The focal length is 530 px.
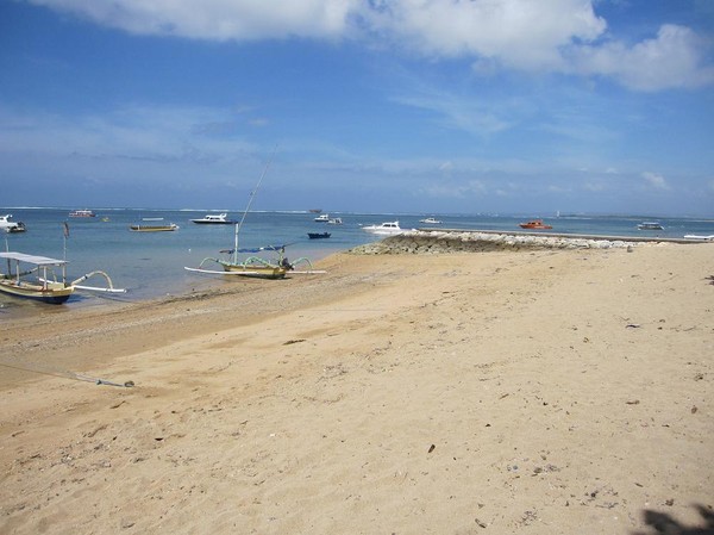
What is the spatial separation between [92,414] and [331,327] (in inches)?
216

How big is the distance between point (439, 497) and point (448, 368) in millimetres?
3032

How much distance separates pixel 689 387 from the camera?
5461 millimetres

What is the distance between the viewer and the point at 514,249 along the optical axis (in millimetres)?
33531

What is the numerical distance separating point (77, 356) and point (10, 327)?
5.89m

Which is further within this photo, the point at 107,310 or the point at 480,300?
the point at 107,310

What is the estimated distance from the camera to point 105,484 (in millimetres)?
4688

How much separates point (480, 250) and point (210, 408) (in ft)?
102

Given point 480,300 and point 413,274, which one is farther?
point 413,274

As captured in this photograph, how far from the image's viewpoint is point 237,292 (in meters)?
20.3

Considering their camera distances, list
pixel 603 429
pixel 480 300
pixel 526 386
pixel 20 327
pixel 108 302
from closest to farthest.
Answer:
pixel 603 429 < pixel 526 386 < pixel 480 300 < pixel 20 327 < pixel 108 302

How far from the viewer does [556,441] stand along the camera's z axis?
14.9 feet

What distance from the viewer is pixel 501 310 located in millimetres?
10602

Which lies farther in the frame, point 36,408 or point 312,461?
point 36,408

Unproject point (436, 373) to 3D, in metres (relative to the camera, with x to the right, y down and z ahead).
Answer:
(1.00, 1.34, 6.72)

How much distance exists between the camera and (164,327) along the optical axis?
13.6m

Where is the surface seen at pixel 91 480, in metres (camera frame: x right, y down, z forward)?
(-2.39, 1.91, 4.78)

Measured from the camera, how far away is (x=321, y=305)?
619 inches

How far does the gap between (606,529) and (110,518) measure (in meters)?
3.62

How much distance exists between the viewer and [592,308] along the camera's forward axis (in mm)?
10086

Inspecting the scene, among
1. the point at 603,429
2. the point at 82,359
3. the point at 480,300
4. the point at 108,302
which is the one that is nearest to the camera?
the point at 603,429

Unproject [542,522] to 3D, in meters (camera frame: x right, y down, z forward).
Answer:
(1.22, 1.67, 3.50)

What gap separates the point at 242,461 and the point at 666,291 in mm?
9895
